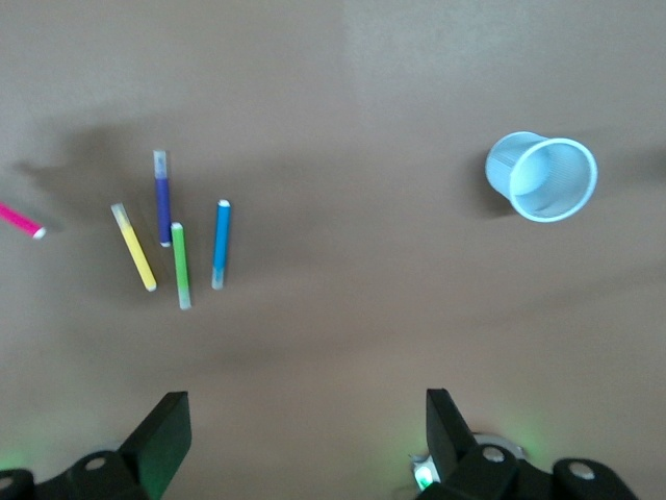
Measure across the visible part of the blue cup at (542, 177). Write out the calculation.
Actual size ≈ 12.2 cm
Edge pixels: (486, 168), (594, 187)
Apparent size = √((594 - 486)² + (187 - 168)²) = 110 px
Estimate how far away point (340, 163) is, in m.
0.525
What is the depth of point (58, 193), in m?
0.563
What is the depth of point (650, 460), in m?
0.670
